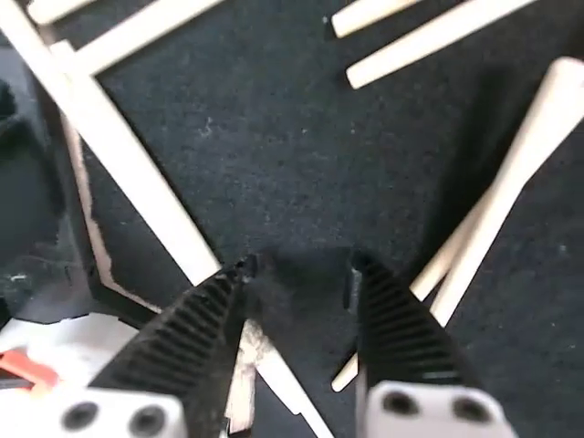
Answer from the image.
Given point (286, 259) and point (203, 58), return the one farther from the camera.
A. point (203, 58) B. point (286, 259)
B
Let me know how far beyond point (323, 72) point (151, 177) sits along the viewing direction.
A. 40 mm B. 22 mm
B
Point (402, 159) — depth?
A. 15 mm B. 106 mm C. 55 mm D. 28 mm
B
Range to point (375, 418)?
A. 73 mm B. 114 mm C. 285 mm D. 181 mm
A
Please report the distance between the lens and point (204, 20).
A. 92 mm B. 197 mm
A
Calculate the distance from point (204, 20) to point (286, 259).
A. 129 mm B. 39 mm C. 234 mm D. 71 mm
D
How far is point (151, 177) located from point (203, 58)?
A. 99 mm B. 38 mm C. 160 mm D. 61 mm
B
